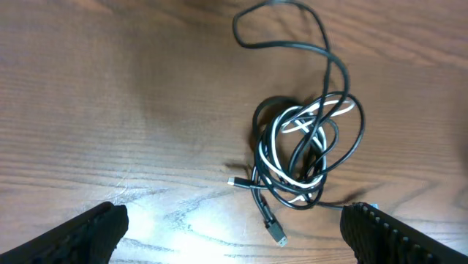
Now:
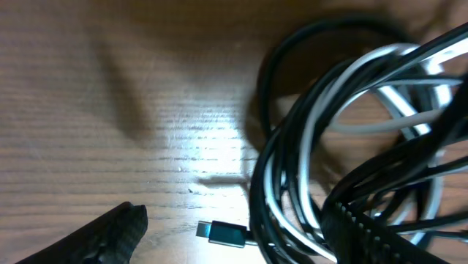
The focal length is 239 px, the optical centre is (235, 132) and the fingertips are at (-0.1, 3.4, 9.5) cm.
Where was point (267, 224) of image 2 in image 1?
[260, 170]
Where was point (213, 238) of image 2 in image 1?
[236, 183]
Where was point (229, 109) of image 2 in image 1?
[240, 131]
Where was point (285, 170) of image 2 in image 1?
[266, 145]
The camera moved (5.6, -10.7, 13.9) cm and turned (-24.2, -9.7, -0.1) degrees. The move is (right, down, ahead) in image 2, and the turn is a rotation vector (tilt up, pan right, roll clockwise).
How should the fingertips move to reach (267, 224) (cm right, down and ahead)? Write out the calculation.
In image 1: (260, 170)
Lens distortion: small
With the camera's turn undone = (260, 170) rotated by (24.2, 9.7, 0.1) degrees = (304, 67)
Parallax in y = 67 - 224 = -157 px
Pixels from centre = 67 - 132 = -65 px
Depth = (focal length * move down - pixels from centre * move ahead) / parallax = (239 * (-10.7) - (-65) * 13.9) / (-157) = (-2557.3 - (-903.5)) / (-157) = -1653.8 / (-157) = 10.5 cm
Right of the camera = (x - centre x) * depth / focal length = (267 - 235) * 10.5 / 239 = 1.4 cm
Down from the camera = (y - centre y) * depth / focal length = (224 - 132) * 10.5 / 239 = 4.0 cm
Offset = (right, down, depth) - fingertips = (1.4, 4.0, 10.5) - (-0.1, 3.4, 9.5) = (1.5, 0.6, 1.0) cm
Between the fingers? maybe
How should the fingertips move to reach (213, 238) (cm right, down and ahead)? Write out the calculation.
In image 1: (236, 183)
Lens distortion: small
With the camera's turn undone = (236, 183) rotated by (24.2, 9.7, 0.1) degrees = (278, 80)
Parallax in y = 80 - 238 = -158 px
Pixels from centre = 80 - 132 = -52 px
Depth = (focal length * move down - pixels from centre * move ahead) / parallax = (239 * (-10.7) - (-52) * 13.9) / (-158) = (-2557.3 - (-722.8)) / (-158) = -1834.5 / (-158) = 11.6 cm
Right of the camera = (x - centre x) * depth / focal length = (213 - 235) * 11.6 / 239 = -1.1 cm
Down from the camera = (y - centre y) * depth / focal length = (238 - 132) * 11.6 / 239 = 5.1 cm
Offset = (right, down, depth) - fingertips = (-1.1, 5.1, 11.6) - (-0.1, 3.4, 9.5) = (-1.0, 1.7, 2.1) cm
Between the fingers? no
